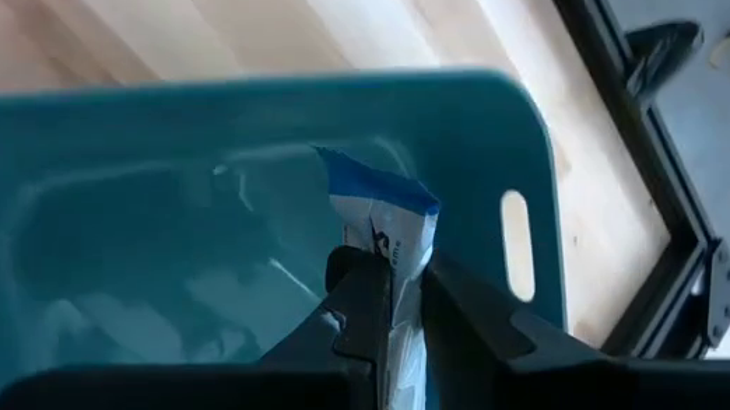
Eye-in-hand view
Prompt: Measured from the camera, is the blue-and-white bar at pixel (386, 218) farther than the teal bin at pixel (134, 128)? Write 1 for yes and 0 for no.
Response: 0

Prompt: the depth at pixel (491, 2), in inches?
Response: The range from the camera to pixel (491, 2) is 10.1 in.

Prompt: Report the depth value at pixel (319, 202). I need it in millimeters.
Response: Along the camera's viewing axis, pixel (319, 202) is 211 mm out.

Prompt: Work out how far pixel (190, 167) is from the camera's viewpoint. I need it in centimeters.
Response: The camera is separated from pixel (190, 167) by 18.5 cm.

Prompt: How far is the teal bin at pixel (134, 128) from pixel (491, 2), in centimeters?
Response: The distance from the teal bin at pixel (134, 128) to pixel (491, 2) is 20.7 cm.

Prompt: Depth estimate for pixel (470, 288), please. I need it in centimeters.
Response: Along the camera's viewing axis, pixel (470, 288) is 8.2 cm out.

